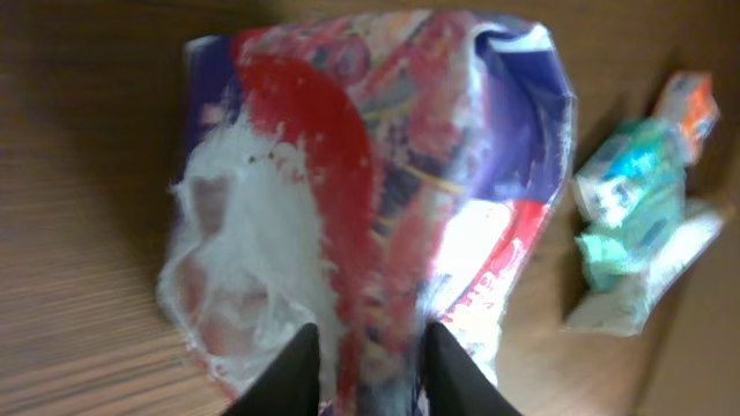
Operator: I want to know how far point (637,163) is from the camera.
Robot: 0.275 m.
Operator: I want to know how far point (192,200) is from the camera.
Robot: 0.148 m.
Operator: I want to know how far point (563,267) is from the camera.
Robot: 0.343 m.
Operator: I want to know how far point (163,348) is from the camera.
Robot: 0.171 m.
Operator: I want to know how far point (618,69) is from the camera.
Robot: 0.295 m.
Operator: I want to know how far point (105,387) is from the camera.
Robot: 0.163 m.
